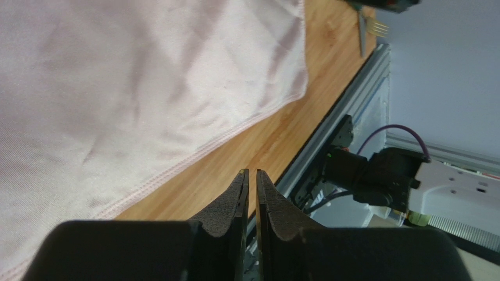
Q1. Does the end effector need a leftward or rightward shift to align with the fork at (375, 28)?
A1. Right, judging by the image.

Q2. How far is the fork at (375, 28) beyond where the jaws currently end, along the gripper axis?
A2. Estimated 14.5 inches.

